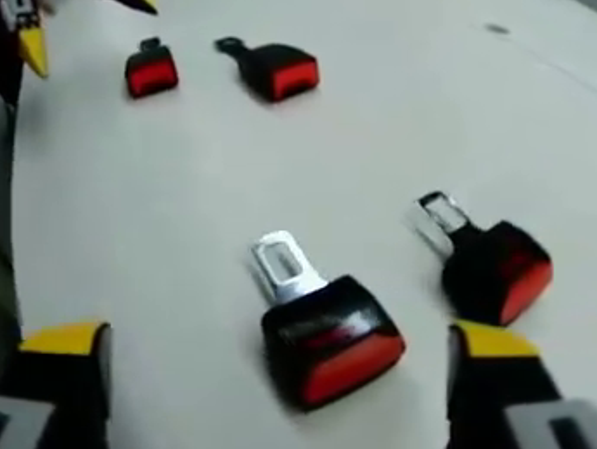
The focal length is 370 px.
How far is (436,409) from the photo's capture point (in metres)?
0.140

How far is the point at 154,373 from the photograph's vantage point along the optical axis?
0.151 meters

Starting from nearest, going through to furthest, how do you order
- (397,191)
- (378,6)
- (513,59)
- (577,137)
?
1. (397,191)
2. (577,137)
3. (513,59)
4. (378,6)

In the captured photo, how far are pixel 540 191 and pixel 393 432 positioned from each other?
0.622ft

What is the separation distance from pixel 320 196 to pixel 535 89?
284mm

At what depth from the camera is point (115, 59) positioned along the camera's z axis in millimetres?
369

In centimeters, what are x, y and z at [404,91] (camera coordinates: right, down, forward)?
(9.6, -11.5, 30.1)

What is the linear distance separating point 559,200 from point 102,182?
0.327 m

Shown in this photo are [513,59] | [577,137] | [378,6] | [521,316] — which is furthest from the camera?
[378,6]

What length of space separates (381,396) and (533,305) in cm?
9.8

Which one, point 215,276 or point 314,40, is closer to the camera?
point 215,276

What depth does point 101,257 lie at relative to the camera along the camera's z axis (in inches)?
7.55

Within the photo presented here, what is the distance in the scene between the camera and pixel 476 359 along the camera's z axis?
0.260ft

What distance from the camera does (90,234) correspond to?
0.202 m

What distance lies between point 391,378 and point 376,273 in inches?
2.25

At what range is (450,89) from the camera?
1.000ft

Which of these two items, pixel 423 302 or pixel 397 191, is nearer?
pixel 423 302

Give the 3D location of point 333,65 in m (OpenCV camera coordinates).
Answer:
(0.036, -0.155, 0.334)

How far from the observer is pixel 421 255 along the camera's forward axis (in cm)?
19.3

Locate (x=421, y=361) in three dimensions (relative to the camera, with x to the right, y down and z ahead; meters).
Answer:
(0.057, 0.065, 0.156)

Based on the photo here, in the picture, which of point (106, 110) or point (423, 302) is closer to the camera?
point (423, 302)

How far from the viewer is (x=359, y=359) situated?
134 millimetres

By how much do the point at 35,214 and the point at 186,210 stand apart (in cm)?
11.7
